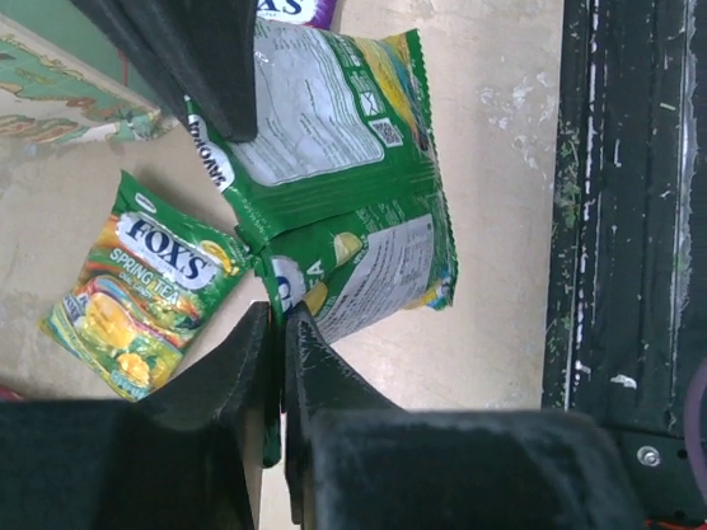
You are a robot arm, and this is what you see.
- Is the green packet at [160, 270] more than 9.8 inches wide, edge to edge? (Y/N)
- N.
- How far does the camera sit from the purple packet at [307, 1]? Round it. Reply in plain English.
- The image puts the purple packet at [307, 1] at a depth of 16 inches.
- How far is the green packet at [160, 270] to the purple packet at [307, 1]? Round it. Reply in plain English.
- The direct distance between the green packet at [160, 270] and the purple packet at [307, 1] works out to 10 inches.
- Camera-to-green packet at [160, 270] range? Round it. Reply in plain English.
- From where the picture was taken, the green packet at [160, 270] is about 16 inches away.
